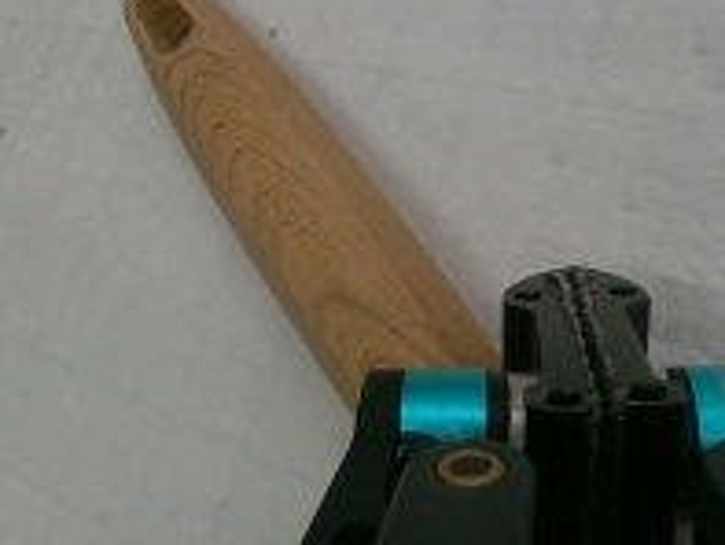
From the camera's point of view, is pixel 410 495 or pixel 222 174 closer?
pixel 410 495

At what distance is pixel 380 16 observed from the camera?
151 mm

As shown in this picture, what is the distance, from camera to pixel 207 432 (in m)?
0.15

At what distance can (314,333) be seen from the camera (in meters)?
0.11

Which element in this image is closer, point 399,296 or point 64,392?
point 399,296

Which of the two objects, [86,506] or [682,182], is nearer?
[682,182]

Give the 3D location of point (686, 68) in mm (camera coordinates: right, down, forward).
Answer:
(48, -31, 114)

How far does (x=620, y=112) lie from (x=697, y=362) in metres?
0.04

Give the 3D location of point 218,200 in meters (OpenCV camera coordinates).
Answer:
(-0.024, -0.012, 0.147)

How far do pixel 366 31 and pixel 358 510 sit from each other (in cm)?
10.2

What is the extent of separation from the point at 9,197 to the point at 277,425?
0.323 ft

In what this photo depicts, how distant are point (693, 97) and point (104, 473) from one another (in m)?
0.12

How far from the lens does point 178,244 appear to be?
0.538 ft

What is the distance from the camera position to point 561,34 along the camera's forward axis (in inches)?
5.04

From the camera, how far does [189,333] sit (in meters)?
0.16

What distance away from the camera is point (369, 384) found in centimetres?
8.6

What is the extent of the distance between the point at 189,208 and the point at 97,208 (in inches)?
1.05

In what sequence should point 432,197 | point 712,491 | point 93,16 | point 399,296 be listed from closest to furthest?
point 712,491, point 399,296, point 432,197, point 93,16

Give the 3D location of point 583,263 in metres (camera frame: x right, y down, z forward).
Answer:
(0.033, -0.001, 0.115)

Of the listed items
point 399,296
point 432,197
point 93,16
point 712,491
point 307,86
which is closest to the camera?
point 712,491

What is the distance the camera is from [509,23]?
0.13 m

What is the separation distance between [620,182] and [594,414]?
0.05m

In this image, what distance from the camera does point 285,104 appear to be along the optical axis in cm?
14.3
